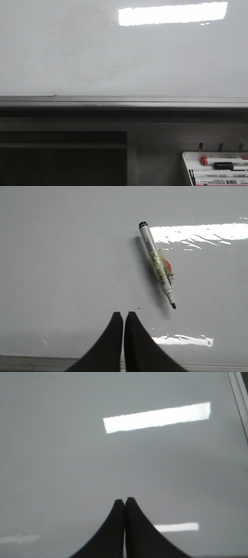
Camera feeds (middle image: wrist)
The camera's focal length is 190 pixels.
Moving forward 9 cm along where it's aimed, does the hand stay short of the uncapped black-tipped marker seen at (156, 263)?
yes
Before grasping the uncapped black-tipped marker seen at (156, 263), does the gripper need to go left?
no
